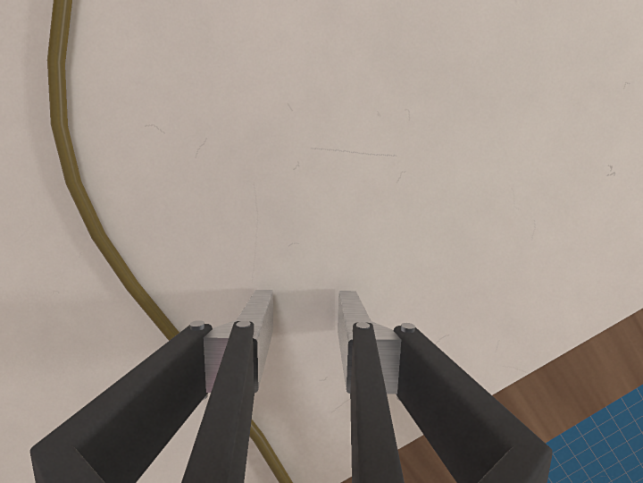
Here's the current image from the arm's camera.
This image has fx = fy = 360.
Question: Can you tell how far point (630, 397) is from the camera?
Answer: 0.944m

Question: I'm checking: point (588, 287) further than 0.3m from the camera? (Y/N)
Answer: N

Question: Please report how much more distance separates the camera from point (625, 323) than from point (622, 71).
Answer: 0.027m

